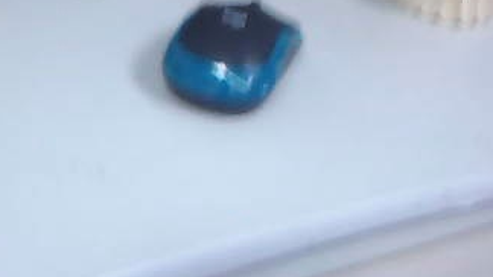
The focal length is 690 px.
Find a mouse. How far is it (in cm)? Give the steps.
Position in the image: (230, 52)
Edge pixels: (183, 23), (274, 86)
Span in the image = √((274 − 183)² + (86 − 23)²) = 111 px
Actual span ≈ 5.3 cm
Distance = focal length × actual span ÷ span in the image = 690 × 5.3 ÷ 111 = 32.9 cm
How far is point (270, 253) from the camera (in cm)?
26.4
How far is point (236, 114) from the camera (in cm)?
32.2
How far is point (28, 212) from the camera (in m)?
0.254
